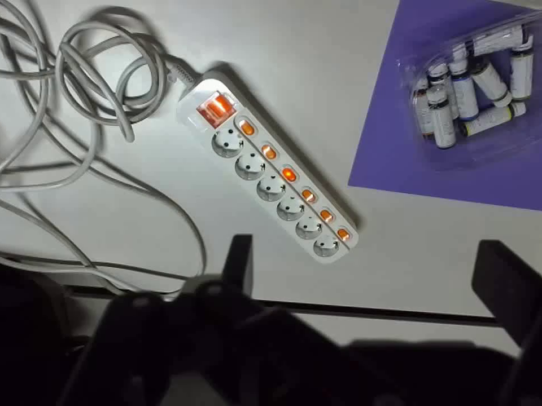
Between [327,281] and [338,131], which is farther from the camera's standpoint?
[327,281]

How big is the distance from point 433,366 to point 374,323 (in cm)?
70.4

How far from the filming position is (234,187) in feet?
1.944

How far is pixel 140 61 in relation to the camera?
0.491 meters

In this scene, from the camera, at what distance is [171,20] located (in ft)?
1.556

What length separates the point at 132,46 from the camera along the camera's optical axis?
0.488m

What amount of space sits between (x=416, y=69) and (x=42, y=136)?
479 millimetres

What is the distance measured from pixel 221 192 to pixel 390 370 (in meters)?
0.524

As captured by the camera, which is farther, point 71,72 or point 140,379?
point 71,72

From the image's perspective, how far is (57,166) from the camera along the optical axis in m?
0.566

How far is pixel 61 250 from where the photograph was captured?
0.640 metres

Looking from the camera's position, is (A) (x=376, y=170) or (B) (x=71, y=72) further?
(A) (x=376, y=170)

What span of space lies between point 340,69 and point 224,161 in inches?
7.27

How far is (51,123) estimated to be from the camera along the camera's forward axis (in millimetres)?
536

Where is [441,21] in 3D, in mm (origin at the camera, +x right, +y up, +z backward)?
(200, 215, -481)

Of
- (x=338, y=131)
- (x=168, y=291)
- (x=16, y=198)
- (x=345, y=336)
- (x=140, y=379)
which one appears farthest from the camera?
(x=345, y=336)

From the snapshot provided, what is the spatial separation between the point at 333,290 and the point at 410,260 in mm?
137

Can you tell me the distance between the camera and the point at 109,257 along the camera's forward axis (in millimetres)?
652

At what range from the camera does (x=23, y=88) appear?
506 millimetres

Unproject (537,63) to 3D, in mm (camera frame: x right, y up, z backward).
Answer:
(334, 175, -506)

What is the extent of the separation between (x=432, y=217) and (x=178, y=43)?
44.0 centimetres

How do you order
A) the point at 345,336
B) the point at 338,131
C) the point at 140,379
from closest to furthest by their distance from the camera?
the point at 140,379
the point at 338,131
the point at 345,336

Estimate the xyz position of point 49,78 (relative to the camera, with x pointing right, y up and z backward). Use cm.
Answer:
(-26.2, 14.9, -50.6)
